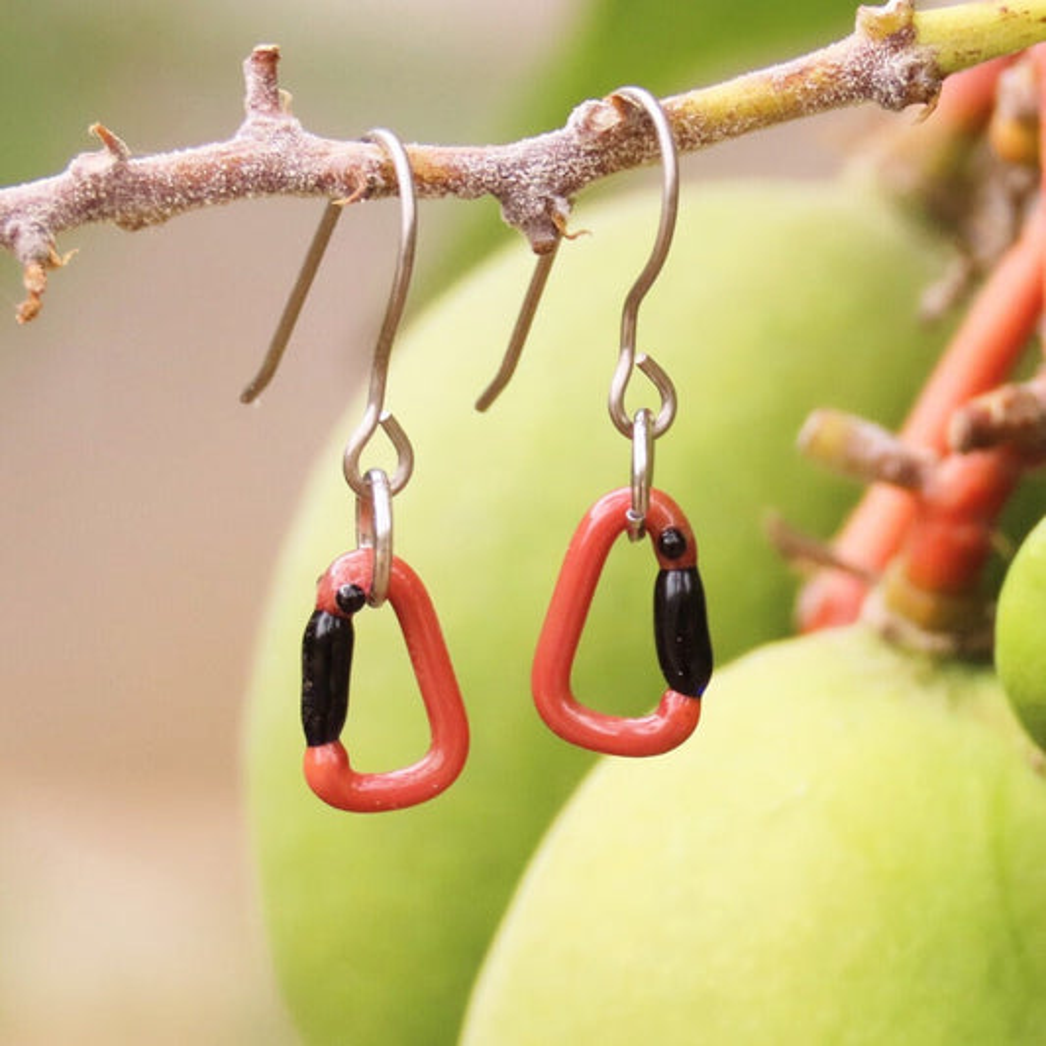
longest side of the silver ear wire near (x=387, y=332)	2 cm
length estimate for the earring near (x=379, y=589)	4 cm
